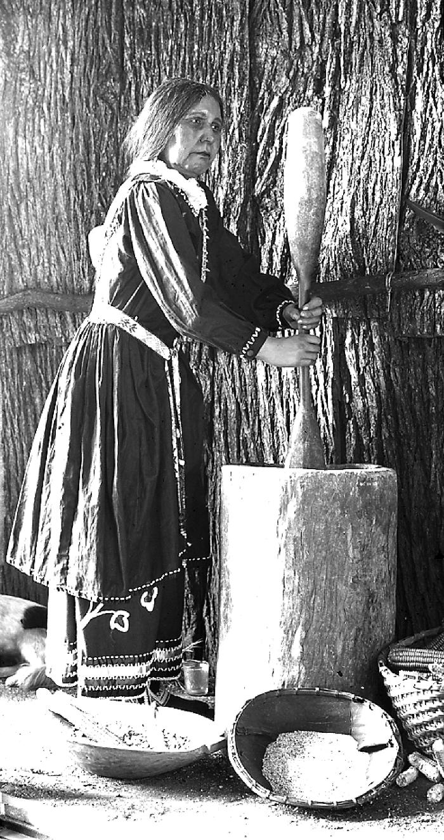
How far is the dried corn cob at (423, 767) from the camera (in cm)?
211.7
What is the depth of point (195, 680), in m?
2.887
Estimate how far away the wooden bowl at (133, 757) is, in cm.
206.4
